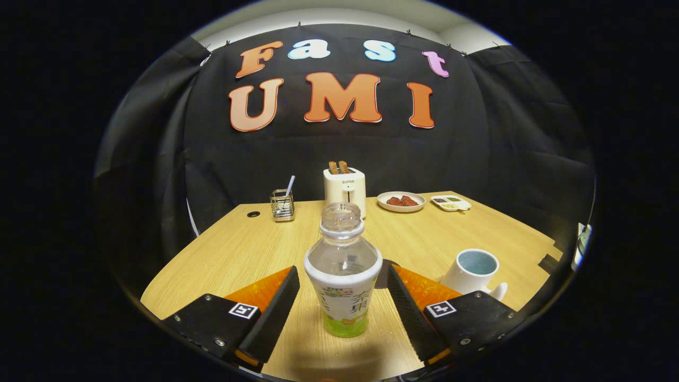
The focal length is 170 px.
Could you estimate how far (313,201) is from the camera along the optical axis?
724 millimetres

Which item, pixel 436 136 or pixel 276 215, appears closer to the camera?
pixel 276 215

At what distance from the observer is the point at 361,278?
0.362ft

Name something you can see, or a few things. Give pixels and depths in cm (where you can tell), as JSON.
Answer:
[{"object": "dark round coaster", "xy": [385, 267]}, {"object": "white-and-green label", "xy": [343, 278], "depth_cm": 10.9}, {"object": "light wooden counter", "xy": [244, 254], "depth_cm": 34.6}]

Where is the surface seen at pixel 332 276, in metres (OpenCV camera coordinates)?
(-0.008, 0.063, 0.111)

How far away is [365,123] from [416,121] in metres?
0.282

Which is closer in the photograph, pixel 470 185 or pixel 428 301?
pixel 428 301

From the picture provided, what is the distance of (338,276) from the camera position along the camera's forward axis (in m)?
0.111

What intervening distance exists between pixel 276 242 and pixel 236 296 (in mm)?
349

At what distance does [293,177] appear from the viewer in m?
0.607

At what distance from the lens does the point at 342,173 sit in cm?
58.1

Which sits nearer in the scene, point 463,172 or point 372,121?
point 372,121

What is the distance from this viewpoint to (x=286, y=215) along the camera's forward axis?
1.764ft

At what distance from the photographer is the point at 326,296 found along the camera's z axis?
0.394ft

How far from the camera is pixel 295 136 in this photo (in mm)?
703

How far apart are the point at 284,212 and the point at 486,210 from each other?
827 mm

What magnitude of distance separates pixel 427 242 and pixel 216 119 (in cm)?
106.3

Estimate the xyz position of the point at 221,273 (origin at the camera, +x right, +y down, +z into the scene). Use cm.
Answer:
(-26.1, 18.4, 26.7)
